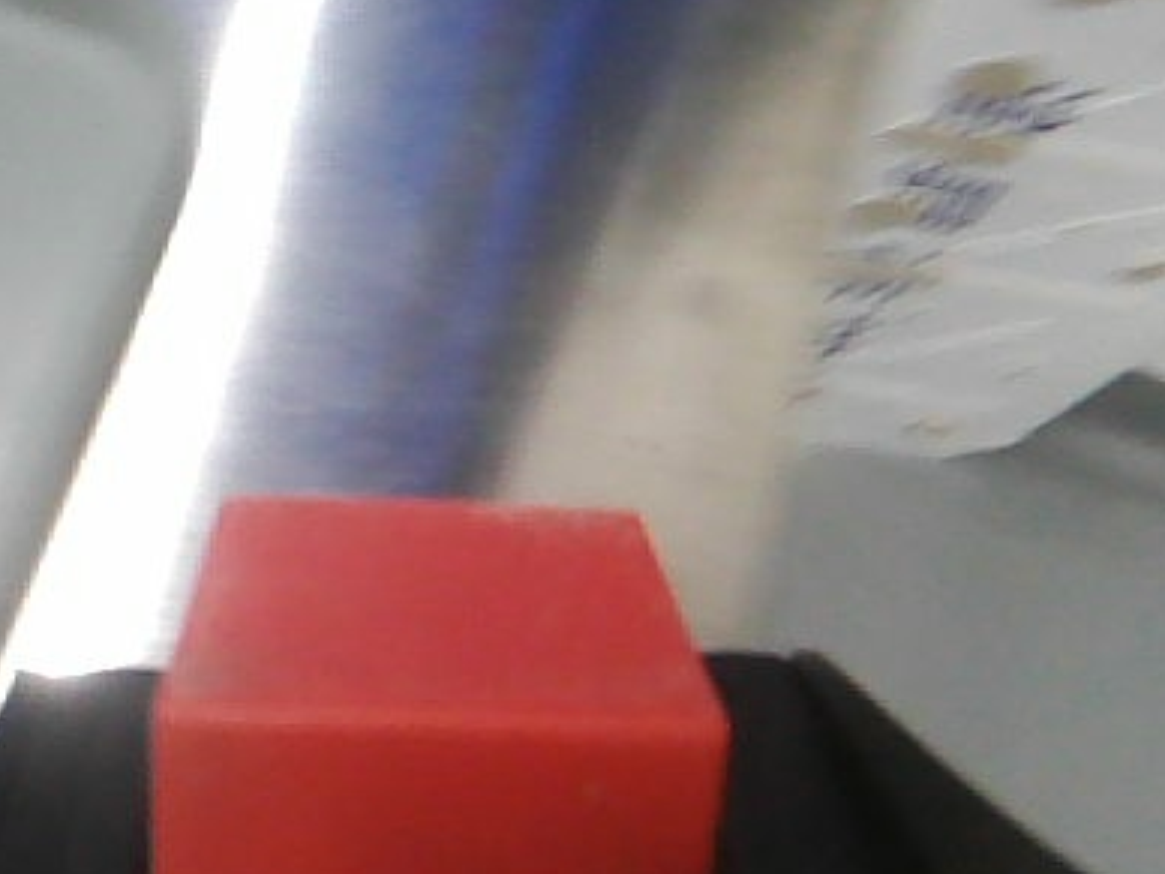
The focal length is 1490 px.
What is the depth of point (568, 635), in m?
0.10
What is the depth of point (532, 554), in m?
0.11
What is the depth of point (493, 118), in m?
0.30
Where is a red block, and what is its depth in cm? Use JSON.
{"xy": [445, 728], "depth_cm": 8.6}
